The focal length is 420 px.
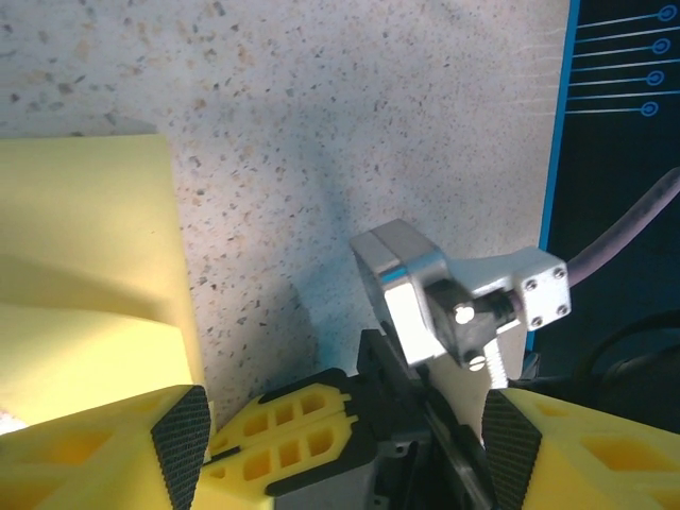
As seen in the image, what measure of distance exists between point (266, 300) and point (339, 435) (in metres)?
0.063

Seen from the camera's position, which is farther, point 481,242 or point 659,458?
point 481,242

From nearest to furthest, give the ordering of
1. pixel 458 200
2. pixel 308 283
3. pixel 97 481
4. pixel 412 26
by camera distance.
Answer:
pixel 97 481, pixel 308 283, pixel 412 26, pixel 458 200

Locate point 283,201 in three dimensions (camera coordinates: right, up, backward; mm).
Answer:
(-24, 22, -176)

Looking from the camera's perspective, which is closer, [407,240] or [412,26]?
[407,240]

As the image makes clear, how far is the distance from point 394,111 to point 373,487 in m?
0.184

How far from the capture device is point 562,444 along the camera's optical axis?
0.064 metres

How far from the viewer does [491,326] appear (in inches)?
4.87

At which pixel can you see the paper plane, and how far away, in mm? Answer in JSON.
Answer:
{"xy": [85, 266], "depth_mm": 119}

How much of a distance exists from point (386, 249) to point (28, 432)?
0.342 feet

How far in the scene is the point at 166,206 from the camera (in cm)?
13.5

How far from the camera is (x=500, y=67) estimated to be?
1.135ft

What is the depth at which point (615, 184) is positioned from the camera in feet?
1.775

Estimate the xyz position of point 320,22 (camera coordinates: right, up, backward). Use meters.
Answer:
(-0.008, 0.099, -0.176)

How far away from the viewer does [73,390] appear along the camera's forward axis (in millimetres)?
121

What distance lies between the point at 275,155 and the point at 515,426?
13.1 cm

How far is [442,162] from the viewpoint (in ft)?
0.941

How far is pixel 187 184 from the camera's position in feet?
0.459
